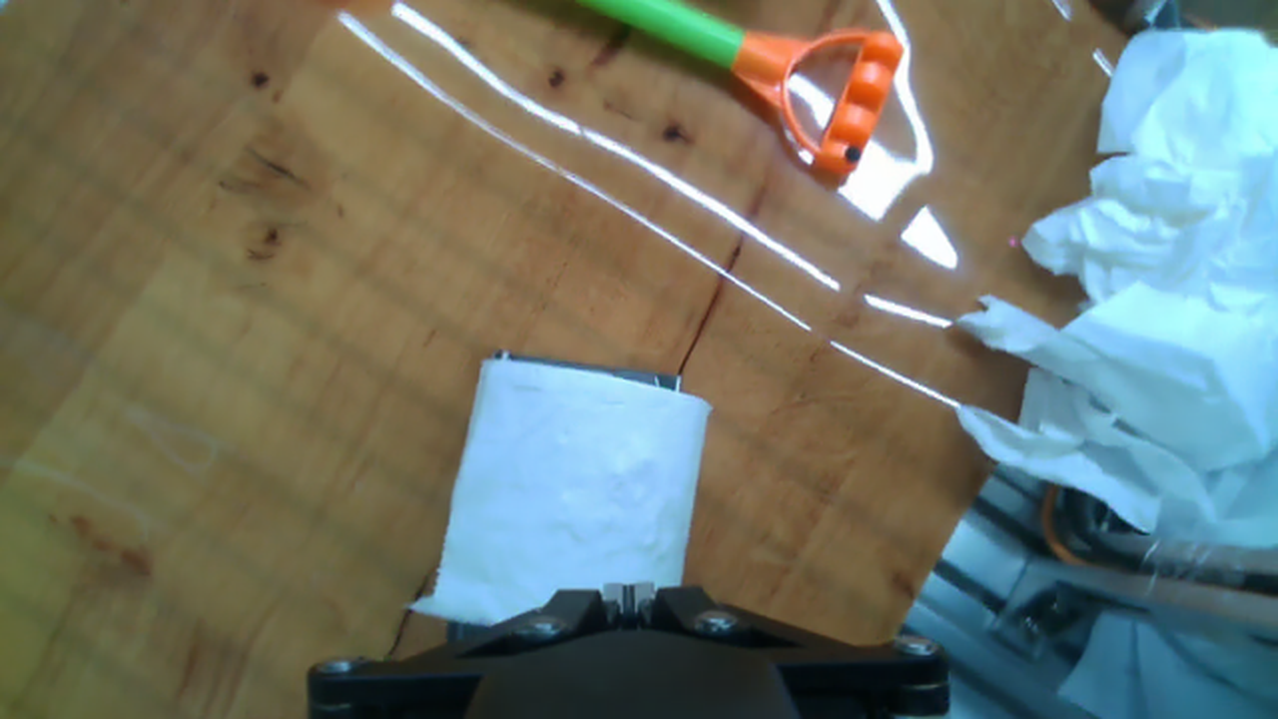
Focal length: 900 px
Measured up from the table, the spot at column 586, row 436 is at 4.7 inches.
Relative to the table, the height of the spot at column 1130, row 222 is 1.8 inches.
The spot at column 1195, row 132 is 2.6 inches above the table.
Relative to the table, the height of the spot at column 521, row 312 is 0.0 inches.
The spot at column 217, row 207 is 0.0 inches above the table.
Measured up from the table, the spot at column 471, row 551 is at 4.3 inches.
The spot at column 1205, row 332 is 3.0 inches above the table.
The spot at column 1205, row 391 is 2.9 inches above the table.
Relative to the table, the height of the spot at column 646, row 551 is 4.3 inches.
